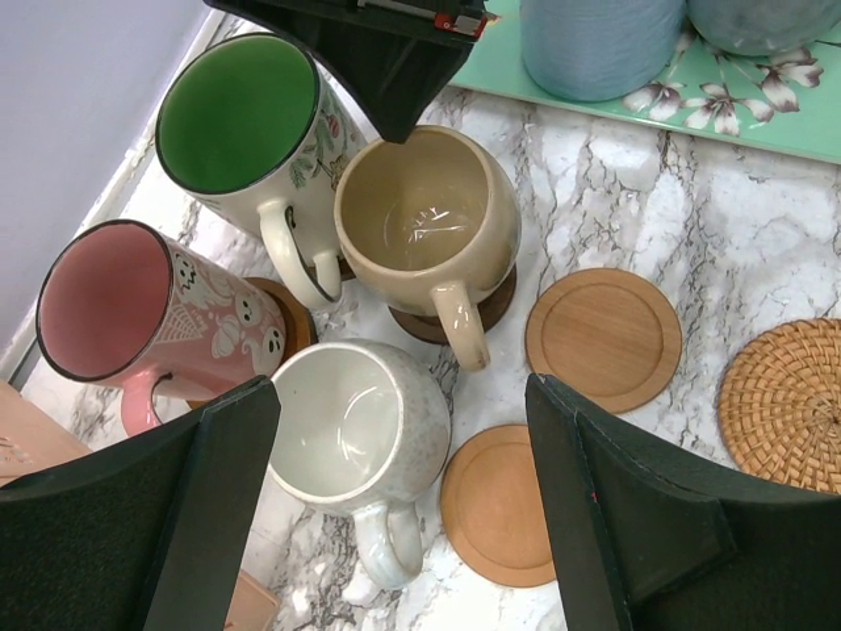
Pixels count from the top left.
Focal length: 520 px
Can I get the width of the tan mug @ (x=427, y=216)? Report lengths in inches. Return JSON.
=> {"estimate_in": 4}
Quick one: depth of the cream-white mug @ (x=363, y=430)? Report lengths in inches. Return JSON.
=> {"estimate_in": 13}
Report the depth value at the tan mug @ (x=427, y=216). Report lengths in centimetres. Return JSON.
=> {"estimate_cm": 31}
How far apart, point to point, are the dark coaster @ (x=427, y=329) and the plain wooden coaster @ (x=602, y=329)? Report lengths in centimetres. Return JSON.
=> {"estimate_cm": 11}
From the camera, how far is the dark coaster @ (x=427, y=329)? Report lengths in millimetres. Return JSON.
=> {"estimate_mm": 339}
